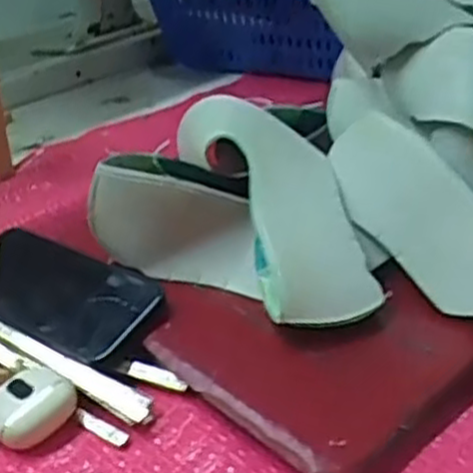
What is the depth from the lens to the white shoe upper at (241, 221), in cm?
56.5
